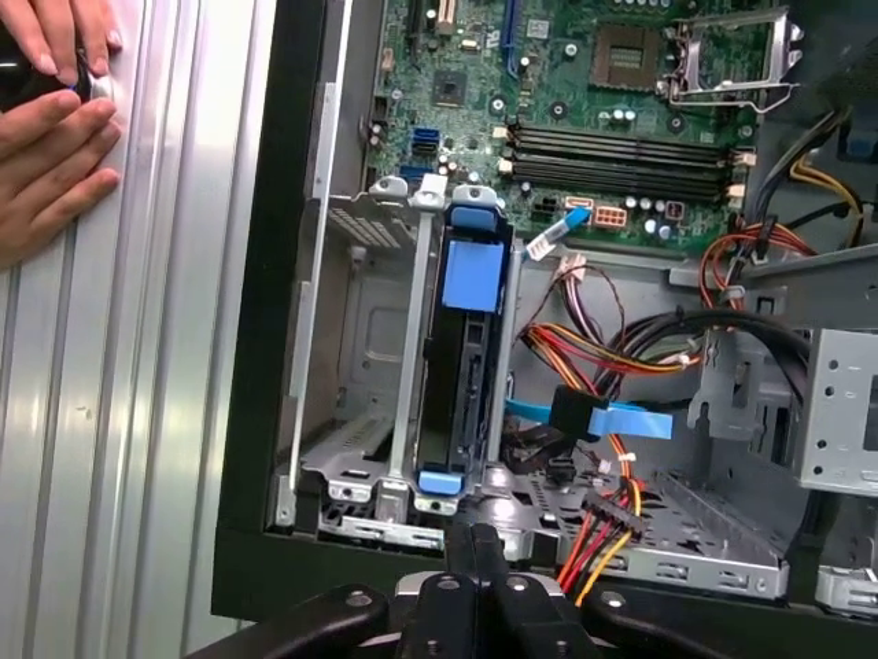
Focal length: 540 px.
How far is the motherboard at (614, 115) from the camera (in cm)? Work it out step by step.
Real size ~ 24.6 cm
Endpoints: (375, 92), (756, 129)
Apparent size = sqrt((756 - 375)**2 + (129 - 92)**2) = 383 px
Distance = focal length * real size / apparent size = 540 * 24.6 / 383 = 34.7 cm
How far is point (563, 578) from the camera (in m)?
0.19
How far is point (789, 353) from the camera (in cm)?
25.8
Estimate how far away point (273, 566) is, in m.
0.20
